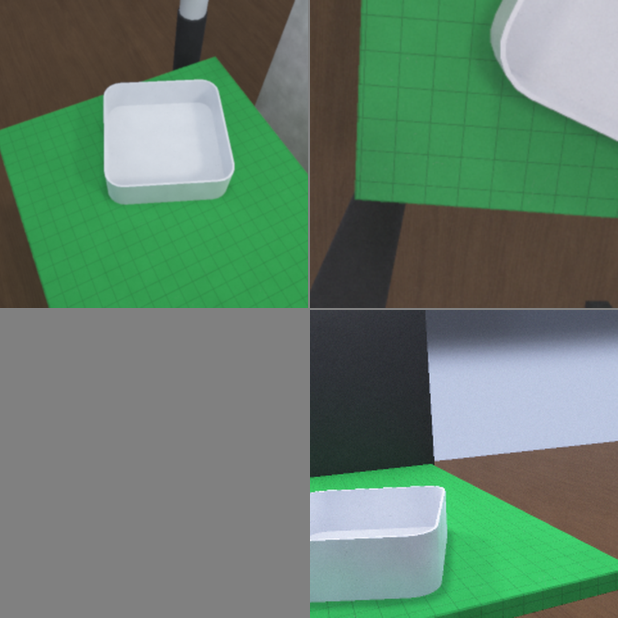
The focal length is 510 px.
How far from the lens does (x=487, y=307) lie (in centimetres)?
125.9

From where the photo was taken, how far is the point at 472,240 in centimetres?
119.9

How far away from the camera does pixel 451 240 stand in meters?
1.197

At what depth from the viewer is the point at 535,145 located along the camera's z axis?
444 mm

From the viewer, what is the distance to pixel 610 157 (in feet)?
1.474

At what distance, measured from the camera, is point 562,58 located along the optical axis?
1.364 feet
